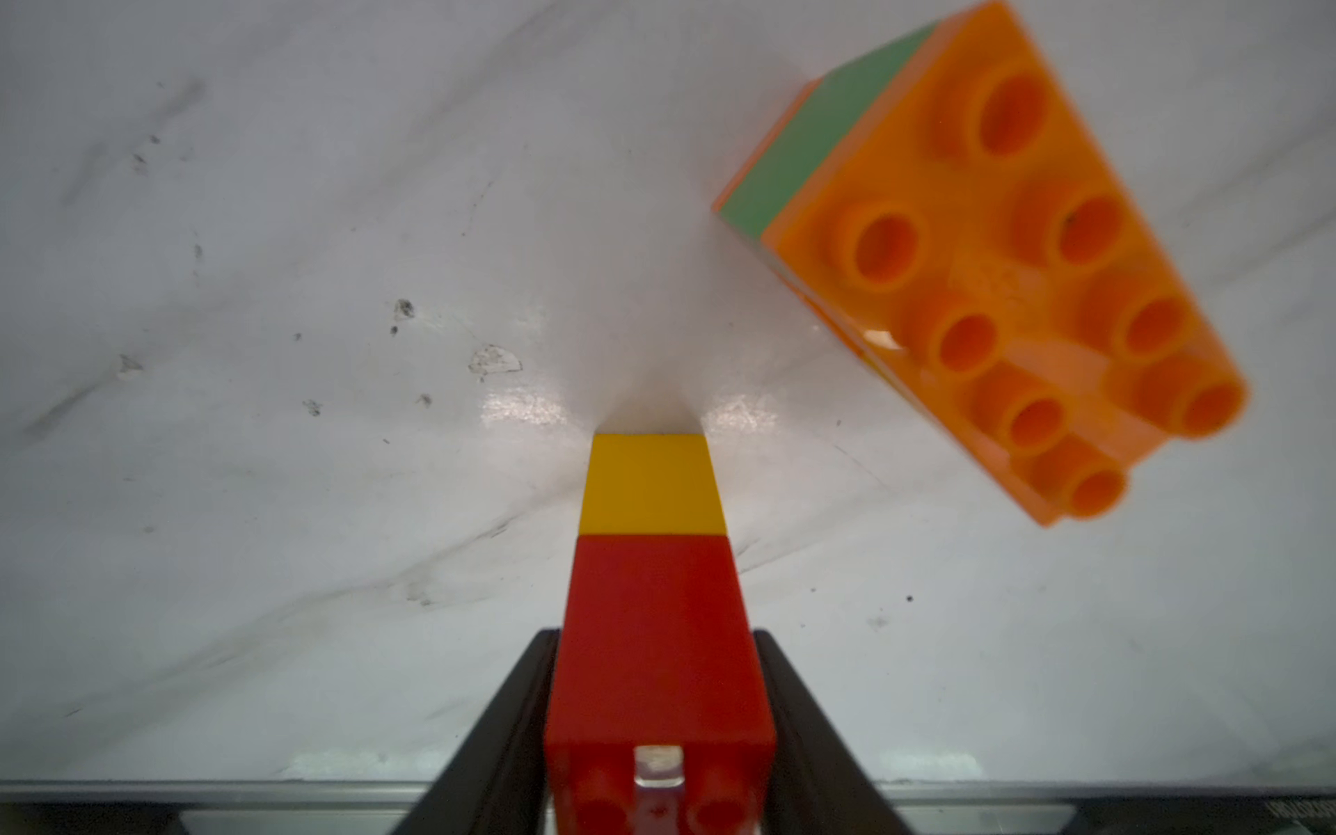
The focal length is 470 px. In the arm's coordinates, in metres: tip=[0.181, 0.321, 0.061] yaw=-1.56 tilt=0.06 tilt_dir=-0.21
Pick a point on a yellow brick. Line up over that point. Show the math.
Yellow brick: at (651, 491)
Where the gripper would land: (653, 508)
Offset right in the picture ≈ -0.001 m
Offset up in the picture ≈ 0.024 m
Picture right, in the arm's axes = (cos(yaw), sin(yaw)) = (cos(-1.56), sin(-1.56)) = (0.011, -1.000)
Picture up, in the arm's axes = (-sin(yaw), cos(yaw)) = (1.000, 0.011)
Move = offset right × picture right + offset up × picture up = -0.001 × (0.011, -1.000) + 0.024 × (1.000, 0.011) = (0.024, 0.001) m
Goal = tip + move = (0.181, 0.321) + (0.024, 0.001) = (0.205, 0.322) m
Distance to move = √(0.024² + 0.001²) = 0.024 m
Lined up before moving (within 0.02 m)? 0.024 ≥ 0.02, so no
